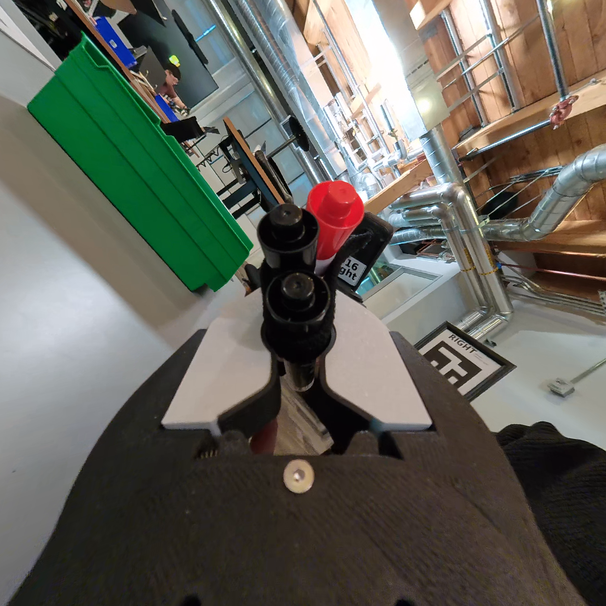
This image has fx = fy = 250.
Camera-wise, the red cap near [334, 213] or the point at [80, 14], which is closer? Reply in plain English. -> From the camera's viewpoint, the closer of the red cap near [334, 213] and the point at [80, 14] is the red cap near [334, 213].
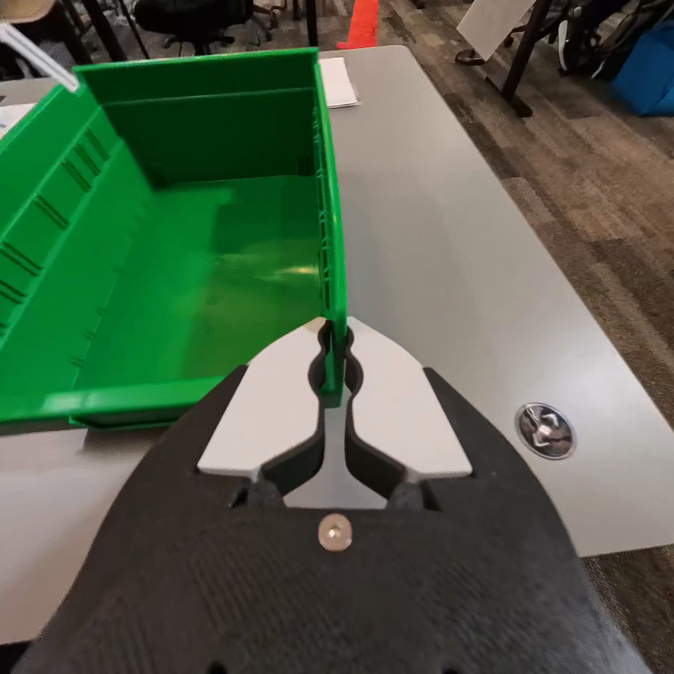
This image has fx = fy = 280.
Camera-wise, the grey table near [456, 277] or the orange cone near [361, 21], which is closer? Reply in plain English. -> From the camera's viewpoint, the closer of the grey table near [456, 277] and the orange cone near [361, 21] is the grey table.
